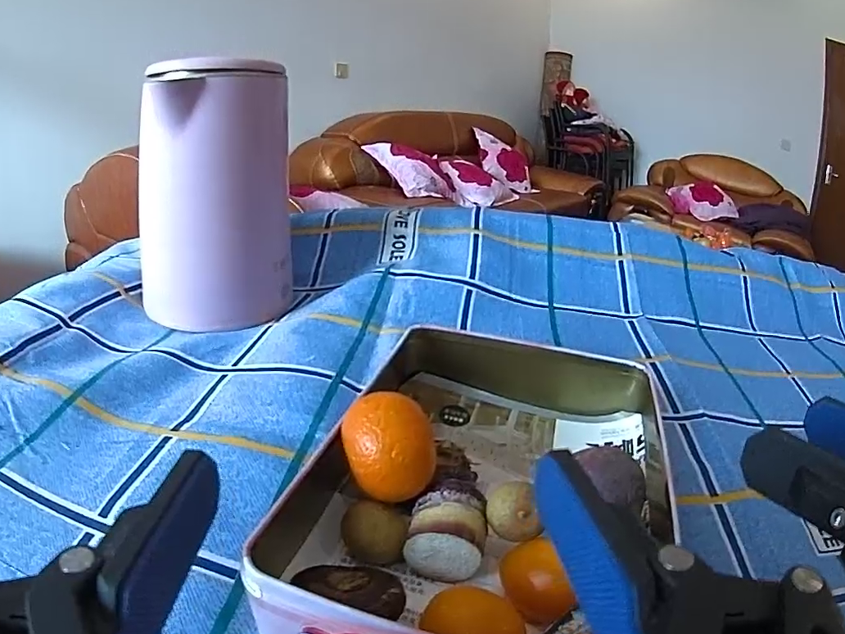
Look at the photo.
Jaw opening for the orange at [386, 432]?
3.7 cm wide.

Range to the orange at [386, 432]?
Roughly 19.6 cm from the viewpoint.

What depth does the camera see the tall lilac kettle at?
32.9 cm.

